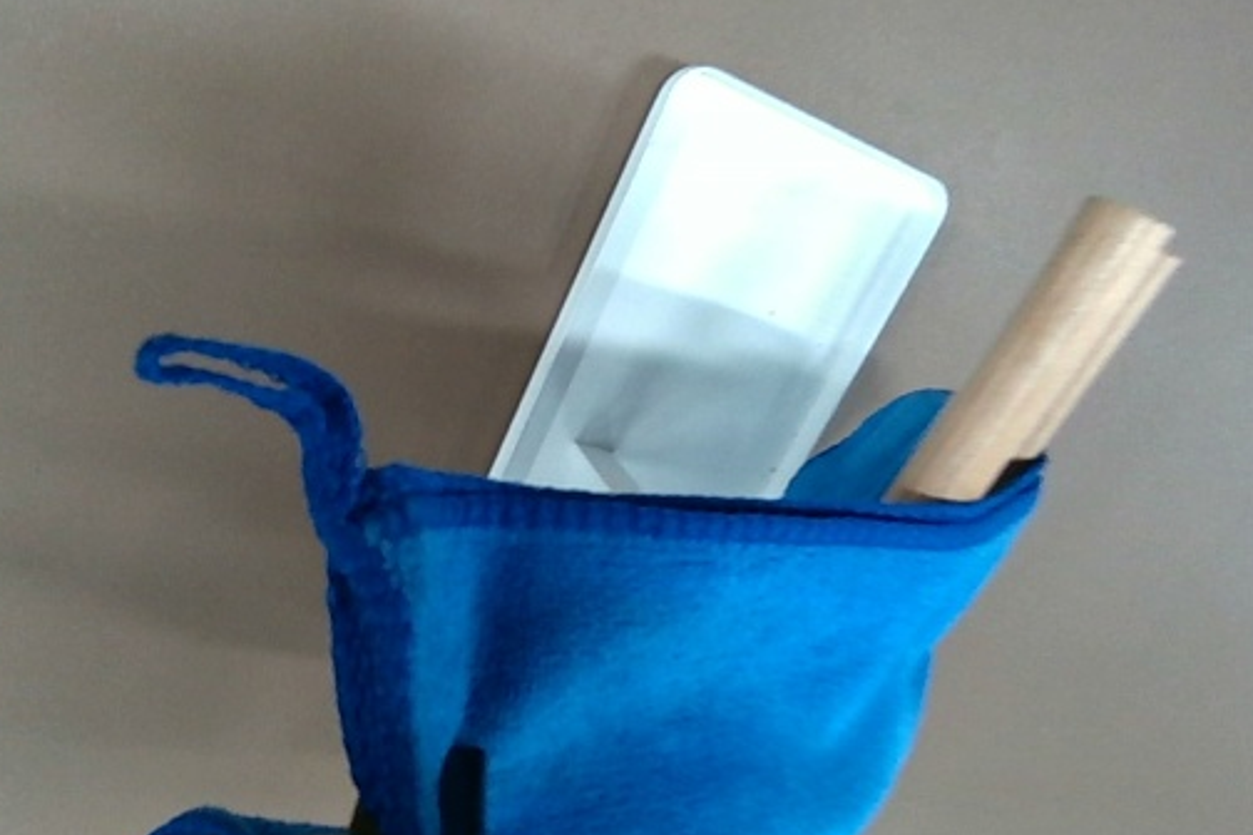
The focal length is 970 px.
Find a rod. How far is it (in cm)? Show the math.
Pixel: (1037, 356)
Opposite edges: (948, 497), (1146, 214)
Size in pixels = sqrt((1146 - 948)^2 + (497 - 214)^2) = 345 px
Actual size ≈ 6.2 cm
Distance from the camera = focal length * actual size / size in pixels = 970 * 6.2 / 345 = 17.4 cm
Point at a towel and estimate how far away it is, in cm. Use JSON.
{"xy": [682, 669], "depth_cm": 16.8}
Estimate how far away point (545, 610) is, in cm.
15.2
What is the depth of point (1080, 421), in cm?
38.0
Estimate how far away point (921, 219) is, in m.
0.32
